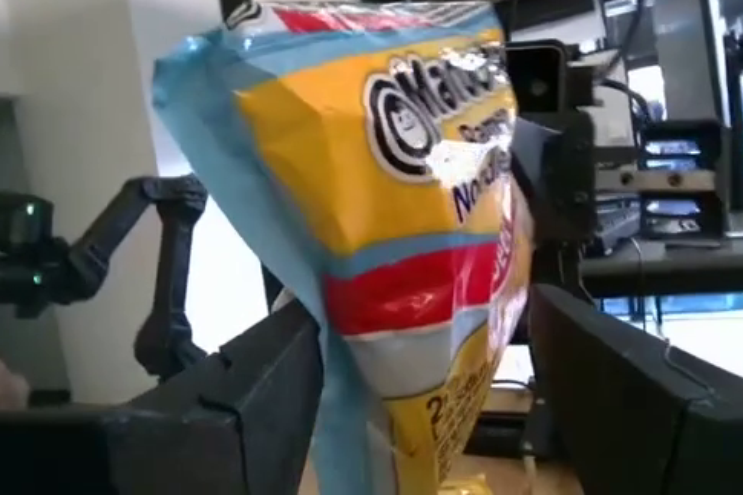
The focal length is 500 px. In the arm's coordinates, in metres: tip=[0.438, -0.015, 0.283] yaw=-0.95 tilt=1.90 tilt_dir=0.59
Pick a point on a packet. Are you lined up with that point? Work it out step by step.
Packet: at (377, 173)
Where the gripper would land, going straight down: (442, 379)
Gap right in the image ~ -0.009 m
Gap up in the image ~ -0.018 m (measured in the arm's xy plane; from this camera angle, the point appears above the landing spot)
Image right, in the arm's axes = (cos(yaw), sin(yaw)) = (cos(-0.95), sin(-0.95)) = (0.582, -0.813)
Image up, in the arm's axes = (-sin(yaw), cos(yaw)) = (0.813, 0.582)
Move = gap right * image right + gap up * image up = -0.009 * (0.582, -0.813) + (-0.018) * (0.813, 0.582) = (-0.020, -0.003) m
Goal = tip + move = (0.438, -0.015) + (-0.020, -0.003) = (0.418, -0.018) m
Length of the move = sqrt((-0.020)**2 + (-0.003)**2) = 0.02022 m
Lined up (within 0.02 m)? 0.02022 >= 0.02, so no
